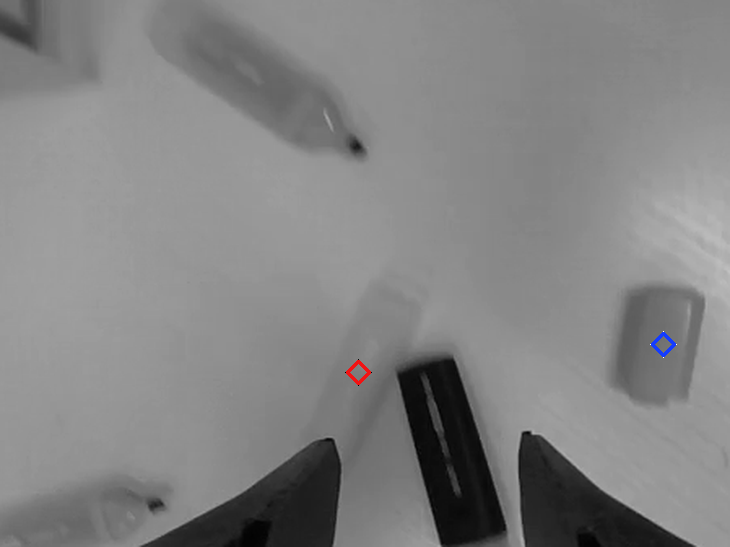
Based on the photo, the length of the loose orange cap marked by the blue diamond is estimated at 42 millimeters.
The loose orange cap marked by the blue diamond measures 24 millimeters across.
